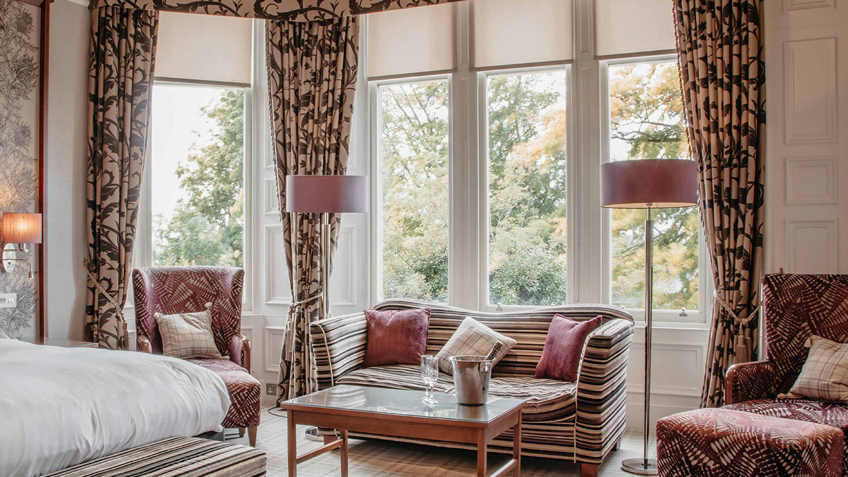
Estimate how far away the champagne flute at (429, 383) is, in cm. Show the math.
Edge pixels: (429, 354), (429, 406)
Real size ~ 21.8 cm
Size in the image = 406 - 354 = 52 px
Focal length ~ 800 px
Depth = focal length * real size / size in the image = 800 * 21.8 / 52 = 335.4 cm
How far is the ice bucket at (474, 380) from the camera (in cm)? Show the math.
Edge pixels: (471, 355), (471, 405)
Real size ~ 20.4 cm
Size in the image = 405 - 355 = 50 px
Depth = focal length * real size / size in the image = 800 * 20.4 / 50 = 326.4 cm
